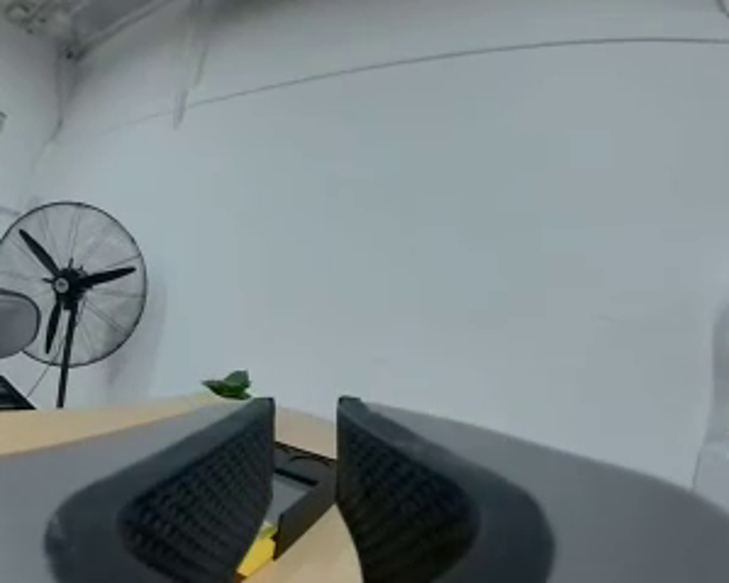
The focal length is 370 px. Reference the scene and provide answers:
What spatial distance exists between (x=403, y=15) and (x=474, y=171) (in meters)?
0.794

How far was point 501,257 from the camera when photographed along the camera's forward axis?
3.615 ft

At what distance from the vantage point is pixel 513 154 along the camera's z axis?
3.637 feet

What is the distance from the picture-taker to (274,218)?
1387mm

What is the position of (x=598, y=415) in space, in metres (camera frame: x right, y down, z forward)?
(0.653, 0.364, 0.972)

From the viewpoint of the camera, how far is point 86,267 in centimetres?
137.8

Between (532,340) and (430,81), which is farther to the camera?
(430,81)

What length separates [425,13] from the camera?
4.096ft

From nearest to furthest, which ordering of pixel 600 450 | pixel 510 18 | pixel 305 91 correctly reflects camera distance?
pixel 600 450 → pixel 510 18 → pixel 305 91

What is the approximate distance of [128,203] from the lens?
1.727 m

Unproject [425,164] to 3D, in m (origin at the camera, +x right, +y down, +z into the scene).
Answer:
(0.216, -0.424, 1.204)

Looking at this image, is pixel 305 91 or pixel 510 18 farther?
pixel 305 91

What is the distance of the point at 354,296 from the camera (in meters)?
1.247

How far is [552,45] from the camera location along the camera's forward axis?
3.532ft

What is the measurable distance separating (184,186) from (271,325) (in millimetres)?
853

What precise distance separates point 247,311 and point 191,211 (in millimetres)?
584

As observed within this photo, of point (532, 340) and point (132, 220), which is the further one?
point (132, 220)

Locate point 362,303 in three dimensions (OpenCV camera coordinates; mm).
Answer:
(-8, 42, 1236)

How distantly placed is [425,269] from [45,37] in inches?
137.27

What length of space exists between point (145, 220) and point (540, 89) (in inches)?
73.31

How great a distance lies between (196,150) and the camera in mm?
1587

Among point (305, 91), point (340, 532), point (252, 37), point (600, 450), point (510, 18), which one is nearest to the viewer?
point (340, 532)

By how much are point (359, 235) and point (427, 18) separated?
0.953m
